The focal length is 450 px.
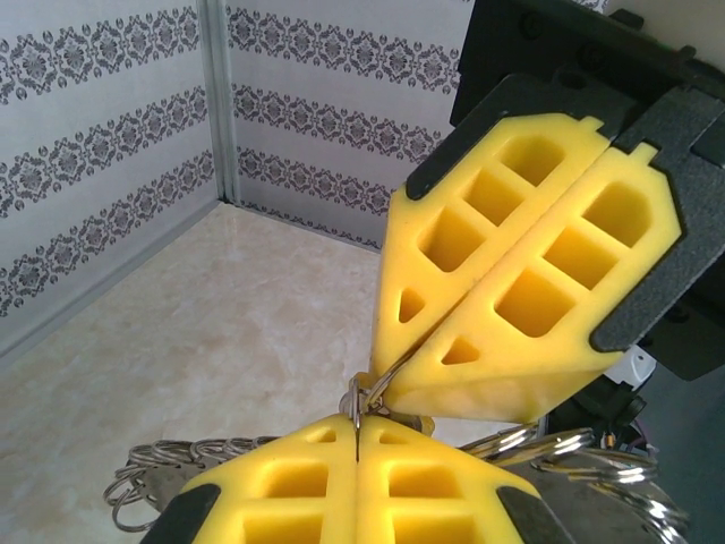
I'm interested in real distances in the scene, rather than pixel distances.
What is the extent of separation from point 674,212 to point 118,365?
2.276 ft

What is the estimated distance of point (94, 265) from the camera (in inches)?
29.89

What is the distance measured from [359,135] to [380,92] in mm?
91

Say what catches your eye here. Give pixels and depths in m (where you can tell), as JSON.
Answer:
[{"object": "key", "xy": [357, 408], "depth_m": 0.088}, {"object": "keyring", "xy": [399, 368]}]

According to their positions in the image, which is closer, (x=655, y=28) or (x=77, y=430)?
(x=655, y=28)

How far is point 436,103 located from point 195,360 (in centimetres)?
56.7

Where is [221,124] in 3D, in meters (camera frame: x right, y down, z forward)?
(-0.279, -0.317, 0.929)

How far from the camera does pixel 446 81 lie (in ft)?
2.377

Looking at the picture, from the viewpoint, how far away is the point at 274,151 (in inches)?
37.01

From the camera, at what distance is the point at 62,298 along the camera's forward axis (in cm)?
71.4

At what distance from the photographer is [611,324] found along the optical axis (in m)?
0.073

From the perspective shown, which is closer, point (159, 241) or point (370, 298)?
point (370, 298)

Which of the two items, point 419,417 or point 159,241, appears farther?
point 159,241

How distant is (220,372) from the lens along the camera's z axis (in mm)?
639

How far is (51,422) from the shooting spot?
0.557m

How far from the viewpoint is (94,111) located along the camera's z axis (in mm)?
671

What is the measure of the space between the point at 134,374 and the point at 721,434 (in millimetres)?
838

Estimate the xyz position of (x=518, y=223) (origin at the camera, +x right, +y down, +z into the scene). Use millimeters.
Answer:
(30, -10, 83)
